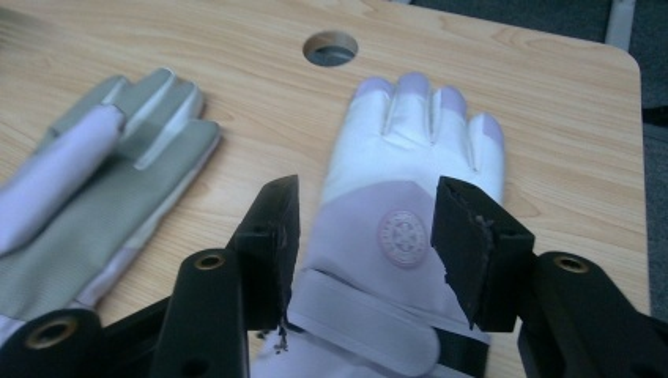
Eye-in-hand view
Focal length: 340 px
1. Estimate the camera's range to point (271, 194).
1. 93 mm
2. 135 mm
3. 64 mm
1. 93 mm
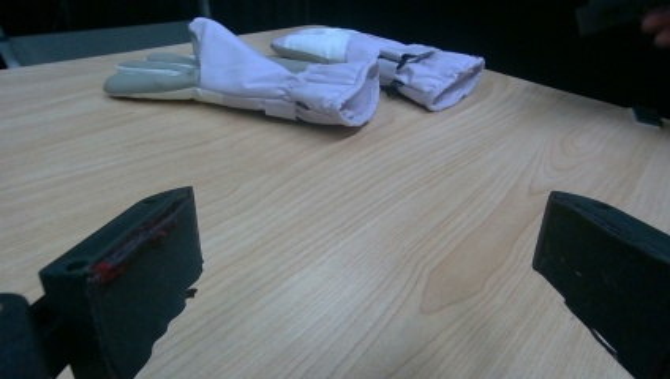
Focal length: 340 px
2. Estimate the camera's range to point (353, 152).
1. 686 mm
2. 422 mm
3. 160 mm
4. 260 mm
4. 260 mm
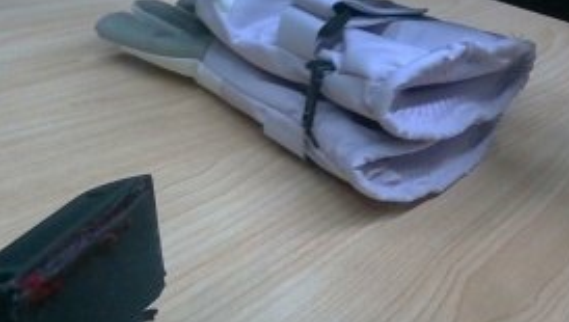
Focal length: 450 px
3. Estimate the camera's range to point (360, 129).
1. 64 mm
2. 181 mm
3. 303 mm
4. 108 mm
2. 181 mm
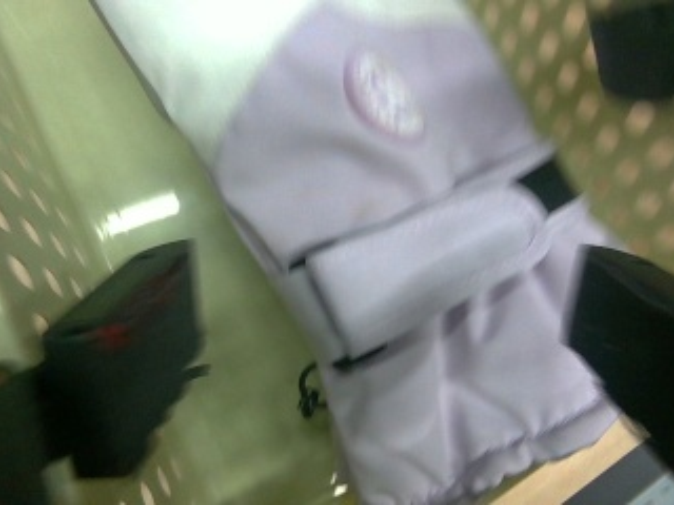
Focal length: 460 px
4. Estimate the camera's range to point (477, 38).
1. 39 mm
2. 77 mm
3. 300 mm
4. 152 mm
4. 152 mm
